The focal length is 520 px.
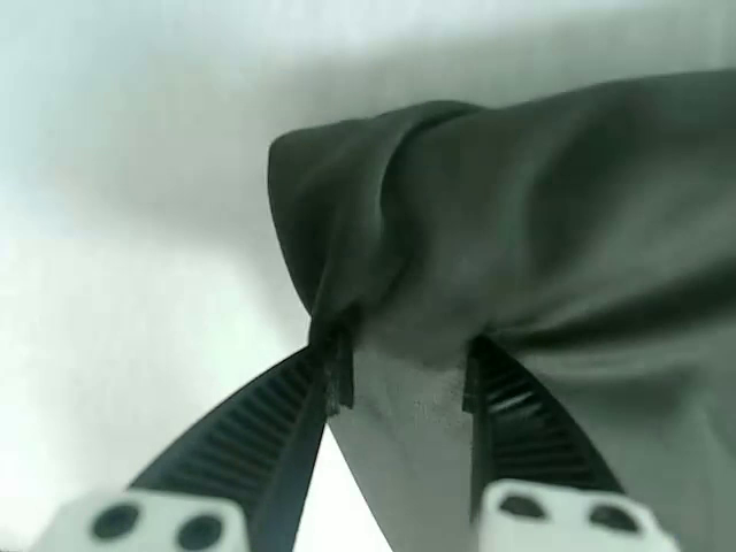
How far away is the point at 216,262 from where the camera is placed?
0.494 feet

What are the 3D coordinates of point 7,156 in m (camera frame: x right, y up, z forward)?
(-0.095, 0.031, 0.133)

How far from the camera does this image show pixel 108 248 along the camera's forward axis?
14.8 cm

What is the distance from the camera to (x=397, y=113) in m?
0.129

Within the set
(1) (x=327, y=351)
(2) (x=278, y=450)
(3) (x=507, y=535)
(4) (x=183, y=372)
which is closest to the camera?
(3) (x=507, y=535)

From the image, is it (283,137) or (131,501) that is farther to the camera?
(283,137)

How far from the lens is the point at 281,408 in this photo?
0.103m

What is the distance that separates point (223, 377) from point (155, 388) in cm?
2.2

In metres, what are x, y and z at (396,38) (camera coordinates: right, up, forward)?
(0.004, 0.058, 0.127)

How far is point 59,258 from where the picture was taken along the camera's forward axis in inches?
5.85

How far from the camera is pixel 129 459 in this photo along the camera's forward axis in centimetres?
17.9

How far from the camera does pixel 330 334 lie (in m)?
0.135

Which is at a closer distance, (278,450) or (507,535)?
(507,535)

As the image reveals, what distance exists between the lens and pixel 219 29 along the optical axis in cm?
12.5

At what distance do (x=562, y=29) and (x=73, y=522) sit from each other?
139mm

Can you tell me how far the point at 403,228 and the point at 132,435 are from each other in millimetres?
119

